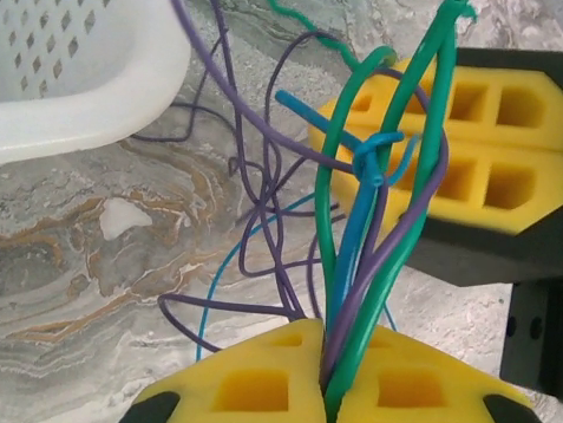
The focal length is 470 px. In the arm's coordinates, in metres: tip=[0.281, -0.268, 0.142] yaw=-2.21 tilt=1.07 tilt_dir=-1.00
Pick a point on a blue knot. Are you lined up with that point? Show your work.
Blue knot: pixel (371, 150)
Spot straight below the gripper: (162, 387)
Offset right in the picture ≈ -0.009 m, after correcting for the viewing angle (in raw pixels, the point is right of the landing spot)
Offset up in the picture ≈ 0.028 m
Picture right, in the arm's axes = (cos(yaw), sin(yaw)) = (cos(-2.21), sin(-2.21)) = (-0.597, -0.803)
Picture up, in the arm's axes = (-sin(yaw), cos(yaw)) = (0.803, -0.597)
Move = offset right × picture right + offset up × picture up = -0.009 × (-0.597, -0.803) + 0.028 × (0.803, -0.597) = (0.028, -0.009) m
Goal = tip + move = (0.281, -0.268) + (0.028, -0.009) = (0.309, -0.277) m
Distance to move = √(0.028² + (-0.009)²) = 0.029 m
Lined up (within 0.02 m)? 0.029 ≥ 0.02, so no
